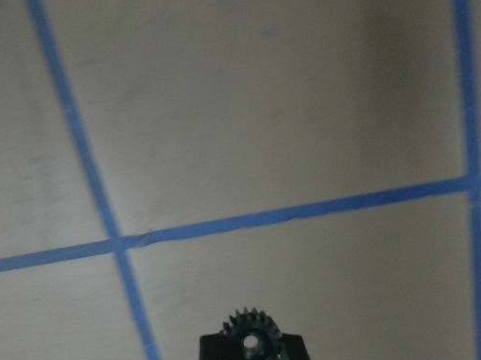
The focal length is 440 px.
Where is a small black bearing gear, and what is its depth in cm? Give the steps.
Position in the image: (250, 334)
Edge pixels: (223, 342), (280, 342)
Apparent span = 280 - 223 = 57 px
Physical span: about 2.0 cm
Distance from the camera = focal length * physical span / apparent span = 440 * 2.0 / 57 = 15.4 cm
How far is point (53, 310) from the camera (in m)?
0.33
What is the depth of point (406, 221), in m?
0.29
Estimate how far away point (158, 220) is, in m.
0.30
